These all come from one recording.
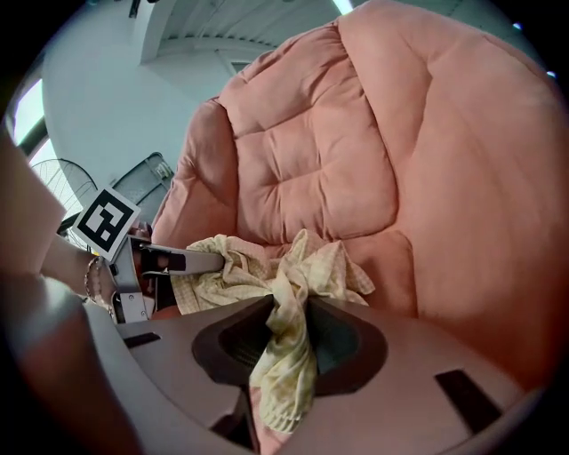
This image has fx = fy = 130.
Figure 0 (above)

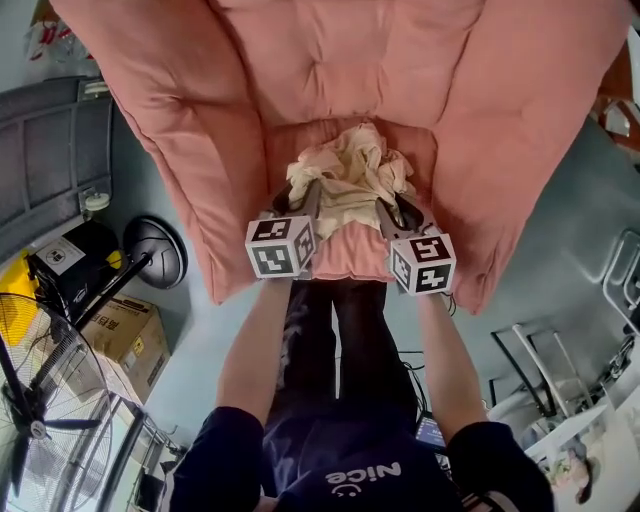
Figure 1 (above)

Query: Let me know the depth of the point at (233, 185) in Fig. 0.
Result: 33.7 centimetres
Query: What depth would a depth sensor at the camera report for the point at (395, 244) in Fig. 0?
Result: 15.4 centimetres
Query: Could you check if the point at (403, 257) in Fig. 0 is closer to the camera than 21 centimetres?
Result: Yes
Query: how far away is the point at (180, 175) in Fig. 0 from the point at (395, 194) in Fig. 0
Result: 46.5 centimetres
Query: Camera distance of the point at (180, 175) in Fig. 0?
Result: 28.9 centimetres
